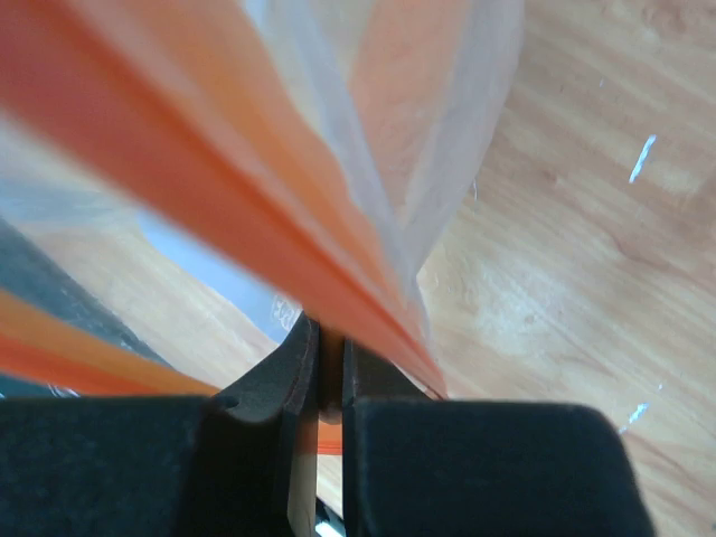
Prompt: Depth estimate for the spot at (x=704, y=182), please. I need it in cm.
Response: 23.2

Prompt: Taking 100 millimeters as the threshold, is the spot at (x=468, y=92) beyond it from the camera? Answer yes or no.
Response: yes

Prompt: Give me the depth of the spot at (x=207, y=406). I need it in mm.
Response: 35

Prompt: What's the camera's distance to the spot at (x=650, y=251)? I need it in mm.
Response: 240

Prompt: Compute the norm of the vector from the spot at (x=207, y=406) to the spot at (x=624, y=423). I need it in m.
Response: 0.283

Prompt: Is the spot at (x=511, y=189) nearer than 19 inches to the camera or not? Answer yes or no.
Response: yes

